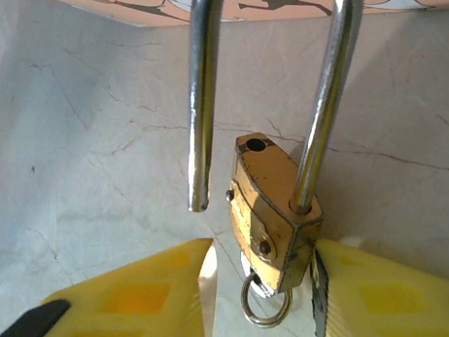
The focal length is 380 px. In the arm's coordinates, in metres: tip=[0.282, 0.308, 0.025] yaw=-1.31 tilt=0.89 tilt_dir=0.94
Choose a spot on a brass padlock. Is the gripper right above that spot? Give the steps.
Brass padlock: at (271, 211)
Where the gripper would land: (262, 258)
Offset right in the picture ~ 0.009 m
Offset up in the picture ~ 0.012 m
Picture right, in the arm's axes = (cos(yaw), sin(yaw)) = (cos(-1.31), sin(-1.31)) = (0.258, -0.966)
Picture up, in the arm's axes = (-sin(yaw), cos(yaw)) = (0.966, 0.258)
Move = offset right * picture right + offset up * picture up = 0.009 * (0.258, -0.966) + 0.012 * (0.966, 0.258) = (0.014, -0.006) m
Goal = tip + move = (0.282, 0.308) + (0.014, -0.006) = (0.296, 0.302) m
Distance to move = sqrt(0.014**2 + (-0.006)**2) = 0.015 m
Lined up (within 0.02 m)? 0.015 < 0.02, so yes
